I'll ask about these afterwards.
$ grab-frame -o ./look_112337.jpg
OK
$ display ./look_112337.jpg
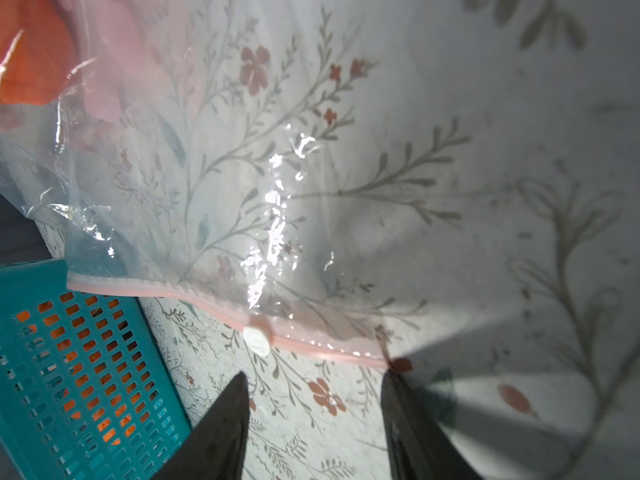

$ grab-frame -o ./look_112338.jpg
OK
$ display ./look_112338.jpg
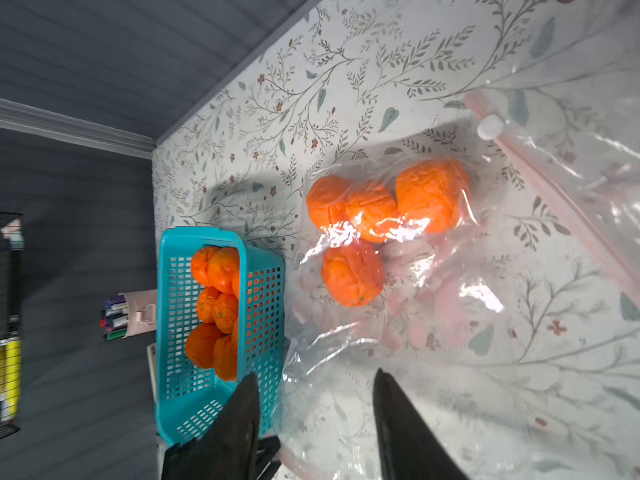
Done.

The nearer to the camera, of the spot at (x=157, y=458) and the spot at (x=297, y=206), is the spot at (x=297, y=206).
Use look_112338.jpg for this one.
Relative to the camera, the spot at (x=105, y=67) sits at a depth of 0.522 m.
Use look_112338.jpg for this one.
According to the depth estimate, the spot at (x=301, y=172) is 0.422 m from the camera.
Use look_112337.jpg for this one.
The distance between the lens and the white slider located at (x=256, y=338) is 0.147 m.
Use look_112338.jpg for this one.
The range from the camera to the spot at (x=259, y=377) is 0.388 m.
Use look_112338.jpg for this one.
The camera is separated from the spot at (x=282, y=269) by 0.430 m.
